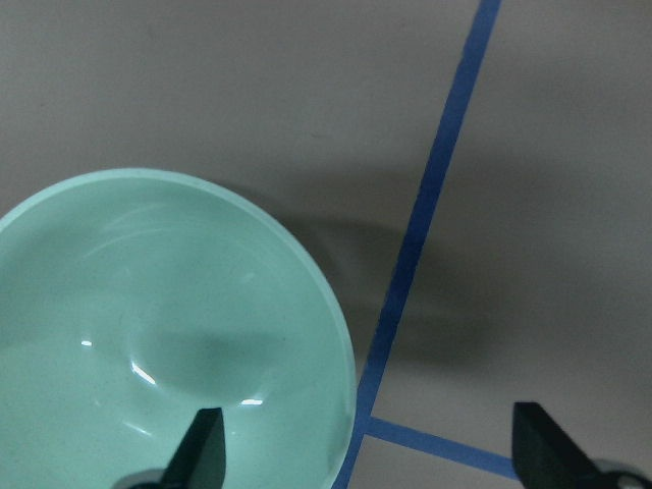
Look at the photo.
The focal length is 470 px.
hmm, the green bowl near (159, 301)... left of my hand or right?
left

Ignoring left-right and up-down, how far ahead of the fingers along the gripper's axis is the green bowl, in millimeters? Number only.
57

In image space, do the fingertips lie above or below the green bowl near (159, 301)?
below

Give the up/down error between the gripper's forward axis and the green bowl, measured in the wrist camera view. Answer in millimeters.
26 up

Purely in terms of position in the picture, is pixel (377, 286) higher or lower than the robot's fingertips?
higher

